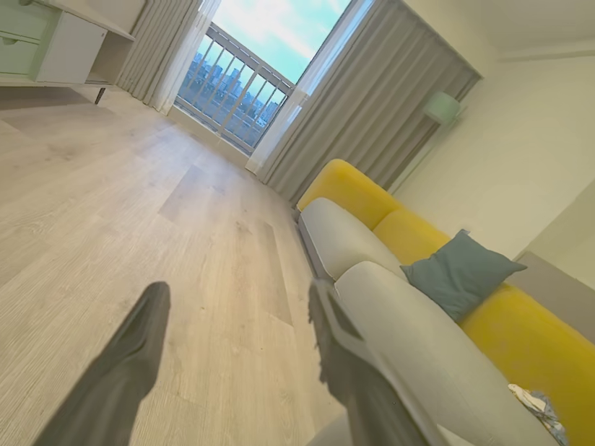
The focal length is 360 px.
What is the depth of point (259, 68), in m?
3.528
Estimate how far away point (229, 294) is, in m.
1.384
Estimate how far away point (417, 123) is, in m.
3.616
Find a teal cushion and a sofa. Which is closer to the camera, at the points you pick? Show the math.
Teal cushion: at (458, 271), depth ~ 183.1 cm
Sofa: at (520, 346), depth ~ 146.1 cm
Compare the depths: 146.1 < 183.1
Answer: sofa
